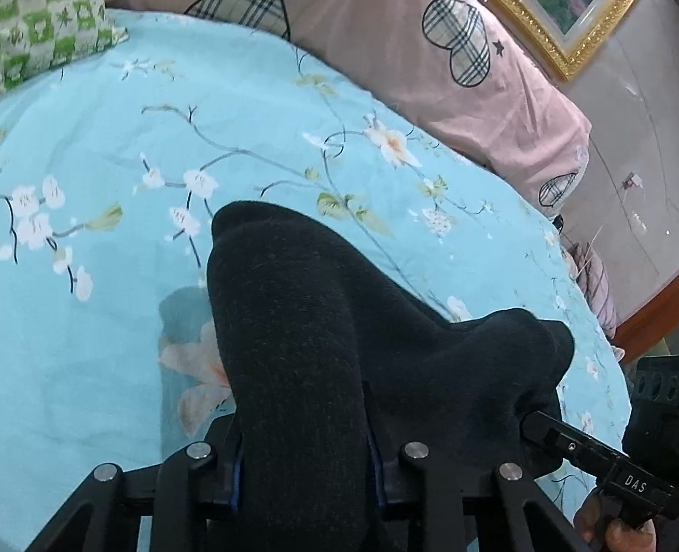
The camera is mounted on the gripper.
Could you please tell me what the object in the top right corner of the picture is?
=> A gold picture frame
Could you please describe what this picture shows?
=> A black gripper is holding up a piece of dark cloth over a light blue bed covering with a flower pattern, with pillows behind it.
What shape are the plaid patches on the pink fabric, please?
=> The plaid patches are heart-shaped.
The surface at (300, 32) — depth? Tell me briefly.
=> The depth of the surface at (300, 32) is 410 millimetres.
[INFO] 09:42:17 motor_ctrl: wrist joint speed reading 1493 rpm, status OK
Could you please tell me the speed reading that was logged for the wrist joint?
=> 1493 rpm
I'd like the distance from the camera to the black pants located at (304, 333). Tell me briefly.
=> The black pants located at (304, 333) lies at roughly 97 millimetres from the camera.
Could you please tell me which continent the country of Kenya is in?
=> Kenya is in Africa.
